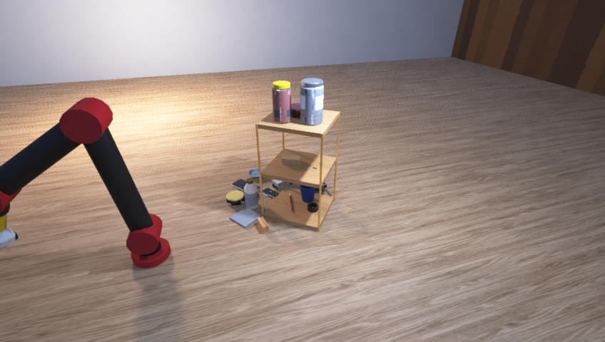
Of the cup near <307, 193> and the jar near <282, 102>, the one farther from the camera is the cup.
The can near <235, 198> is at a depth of 4.7 ft.
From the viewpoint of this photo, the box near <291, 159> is 4.3 ft away.
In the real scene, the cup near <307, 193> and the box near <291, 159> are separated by 0.6 ft, point to point.
